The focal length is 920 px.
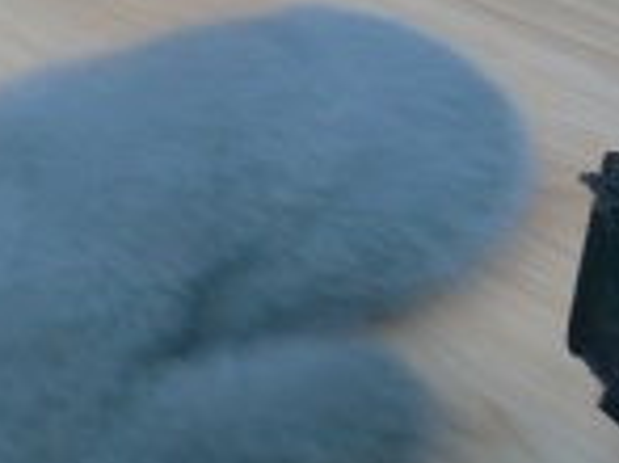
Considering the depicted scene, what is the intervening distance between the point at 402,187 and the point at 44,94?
0.249 feet

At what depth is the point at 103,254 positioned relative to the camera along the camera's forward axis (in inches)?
6.54

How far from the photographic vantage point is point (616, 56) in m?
0.261

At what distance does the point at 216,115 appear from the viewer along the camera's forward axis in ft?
0.605

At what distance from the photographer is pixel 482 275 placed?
8.45 inches

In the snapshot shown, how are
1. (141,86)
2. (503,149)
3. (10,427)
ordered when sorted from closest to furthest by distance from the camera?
(10,427) → (141,86) → (503,149)

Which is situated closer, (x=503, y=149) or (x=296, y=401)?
(x=296, y=401)

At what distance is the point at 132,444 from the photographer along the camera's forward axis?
15.8 cm

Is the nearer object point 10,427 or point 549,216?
point 10,427

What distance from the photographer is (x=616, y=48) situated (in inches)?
10.33

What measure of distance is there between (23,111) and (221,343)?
0.062 m

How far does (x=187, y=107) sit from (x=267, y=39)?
30 millimetres

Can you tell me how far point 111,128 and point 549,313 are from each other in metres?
0.102

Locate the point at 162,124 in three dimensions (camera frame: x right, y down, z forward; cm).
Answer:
(-3.0, -2.1, 18.0)

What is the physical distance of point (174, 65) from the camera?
191 mm

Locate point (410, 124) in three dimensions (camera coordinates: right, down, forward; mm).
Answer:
(20, -23, 199)

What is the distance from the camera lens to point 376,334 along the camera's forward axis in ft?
0.664

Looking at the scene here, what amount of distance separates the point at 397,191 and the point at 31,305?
0.077 m

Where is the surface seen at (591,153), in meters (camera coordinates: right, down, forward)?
(0.067, -0.020, 0.239)

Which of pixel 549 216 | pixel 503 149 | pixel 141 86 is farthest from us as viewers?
pixel 549 216

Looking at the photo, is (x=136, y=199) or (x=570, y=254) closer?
(x=136, y=199)

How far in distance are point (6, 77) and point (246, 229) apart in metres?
0.093

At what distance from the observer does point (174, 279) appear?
16.9cm
